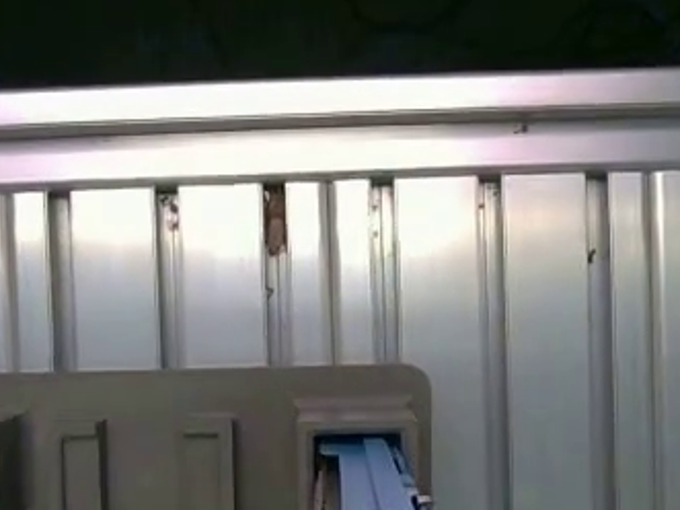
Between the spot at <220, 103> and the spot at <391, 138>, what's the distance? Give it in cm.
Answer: approx. 6.4 cm
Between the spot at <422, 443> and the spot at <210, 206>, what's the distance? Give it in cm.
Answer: approx. 11.6 cm
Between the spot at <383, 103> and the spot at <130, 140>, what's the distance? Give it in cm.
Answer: approx. 9.4 cm
